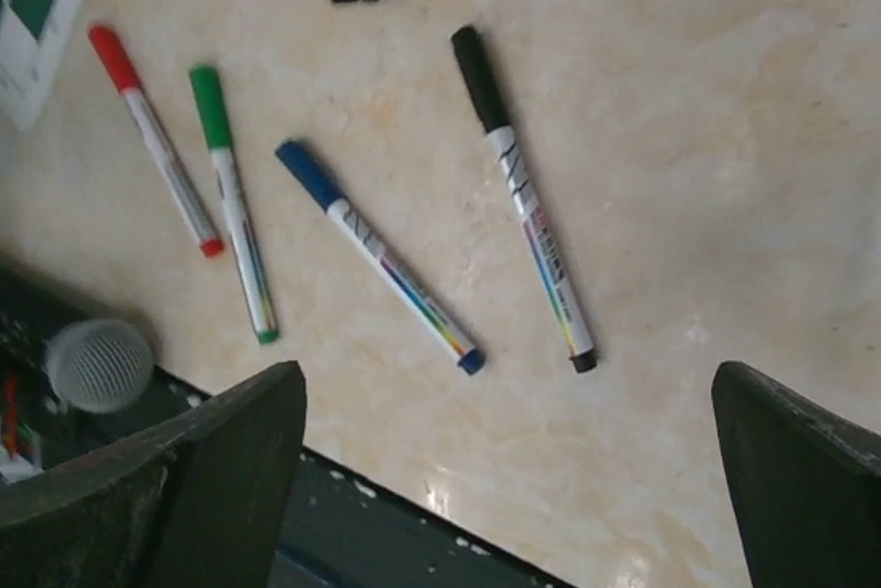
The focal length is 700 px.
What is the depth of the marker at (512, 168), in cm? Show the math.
Physical size: about 14.1 cm
Edges: (461, 29), (587, 370)
Apparent size = sqrt((587 - 461)^2 + (370 - 29)^2) = 364 px
Distance = focal length * physical size / apparent size = 700 * 14.1 / 364 = 27.1 cm
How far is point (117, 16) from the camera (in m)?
0.372
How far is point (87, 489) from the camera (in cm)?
7.8
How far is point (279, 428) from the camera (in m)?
0.125
